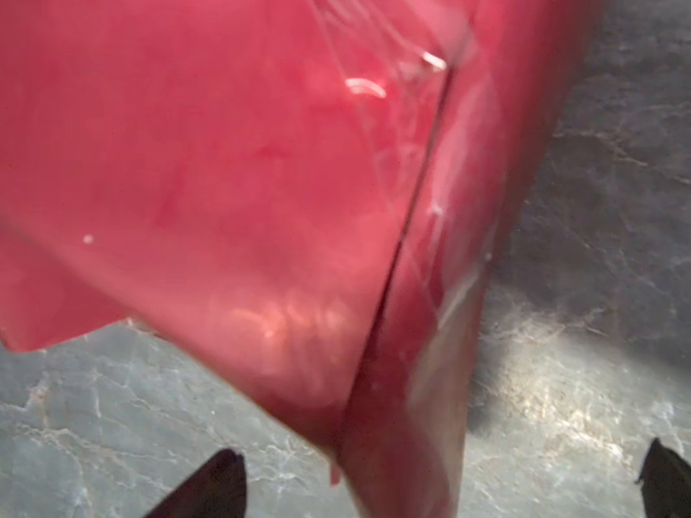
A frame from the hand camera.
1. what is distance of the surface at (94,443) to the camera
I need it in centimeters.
Approximately 24.5 cm.
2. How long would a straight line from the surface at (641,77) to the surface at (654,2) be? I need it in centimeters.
Approximately 1.8 cm.
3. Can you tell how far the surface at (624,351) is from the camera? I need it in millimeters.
Approximately 116 mm.
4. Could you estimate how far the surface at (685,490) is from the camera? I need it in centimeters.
Approximately 6.6 cm.
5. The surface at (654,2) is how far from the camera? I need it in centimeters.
Approximately 9.4 cm.
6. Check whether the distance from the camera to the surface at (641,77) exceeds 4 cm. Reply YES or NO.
YES.
